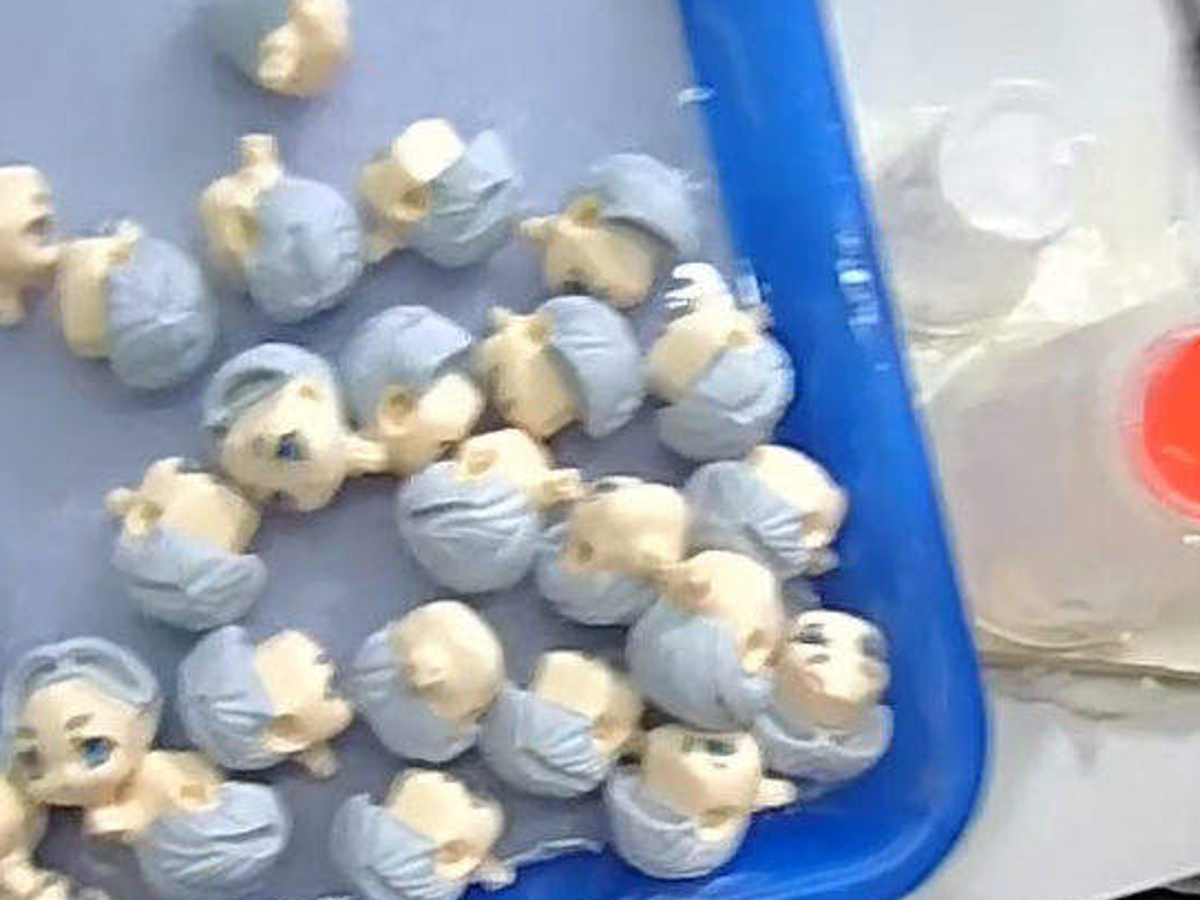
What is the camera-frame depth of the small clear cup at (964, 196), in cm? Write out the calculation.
Edges: (975, 93), (975, 334)
Real span parallel to the image plane ≈ 4.2 cm
Apparent span = 334 - 93 = 241 px
Focal length ≈ 1420 px
Distance from the camera = focal length × real span / apparent span = 1420 × 4.2 / 241 = 24.7 cm
